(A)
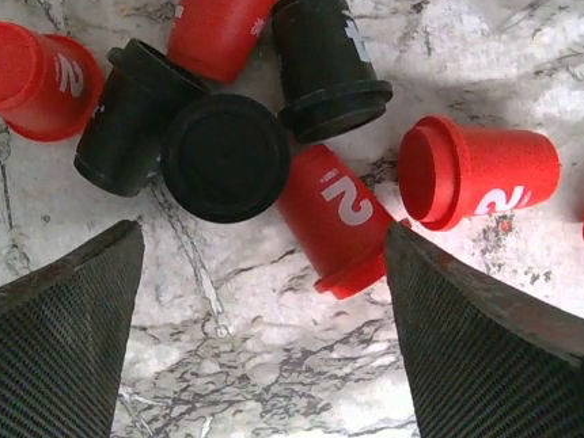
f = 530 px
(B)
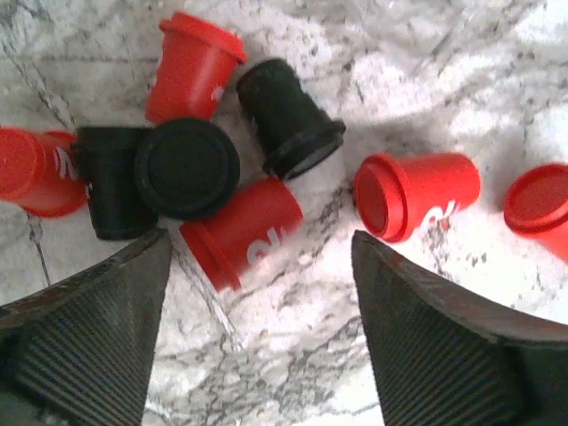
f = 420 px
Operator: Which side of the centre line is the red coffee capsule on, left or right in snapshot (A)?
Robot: left
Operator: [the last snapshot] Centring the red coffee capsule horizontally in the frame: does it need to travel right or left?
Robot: left
